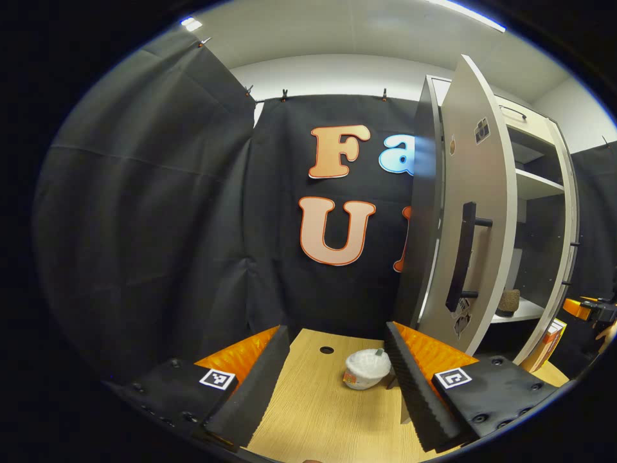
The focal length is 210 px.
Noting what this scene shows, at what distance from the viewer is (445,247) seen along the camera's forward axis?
338 mm

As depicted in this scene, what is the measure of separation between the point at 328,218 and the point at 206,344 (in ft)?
2.659

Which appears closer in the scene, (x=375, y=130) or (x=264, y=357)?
(x=264, y=357)

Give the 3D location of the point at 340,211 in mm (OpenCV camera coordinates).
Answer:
(130, -95, 832)

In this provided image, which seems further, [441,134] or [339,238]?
[339,238]

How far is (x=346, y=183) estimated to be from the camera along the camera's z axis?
2.702 ft

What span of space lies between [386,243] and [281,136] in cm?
76.2

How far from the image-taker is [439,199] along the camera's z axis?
0.365m

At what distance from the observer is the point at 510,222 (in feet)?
0.446

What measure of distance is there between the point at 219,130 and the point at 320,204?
0.575m

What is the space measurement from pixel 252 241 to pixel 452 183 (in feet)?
2.594

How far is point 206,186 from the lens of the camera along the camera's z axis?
2.282ft

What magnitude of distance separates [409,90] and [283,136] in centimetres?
75.0

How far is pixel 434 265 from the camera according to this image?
0.379m

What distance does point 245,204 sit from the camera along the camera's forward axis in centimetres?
89.2

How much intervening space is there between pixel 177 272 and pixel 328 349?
647mm

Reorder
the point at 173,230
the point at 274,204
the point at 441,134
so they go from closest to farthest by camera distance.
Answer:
1. the point at 441,134
2. the point at 173,230
3. the point at 274,204

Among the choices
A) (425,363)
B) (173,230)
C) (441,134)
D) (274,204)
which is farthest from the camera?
(274,204)

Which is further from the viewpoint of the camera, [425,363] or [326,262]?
[326,262]

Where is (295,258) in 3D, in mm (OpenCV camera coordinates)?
(-57, 138, 907)

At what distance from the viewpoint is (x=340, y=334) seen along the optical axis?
2.782ft

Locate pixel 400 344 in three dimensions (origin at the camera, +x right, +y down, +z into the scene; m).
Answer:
(0.053, 0.079, 0.098)

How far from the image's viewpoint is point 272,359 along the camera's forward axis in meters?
0.100
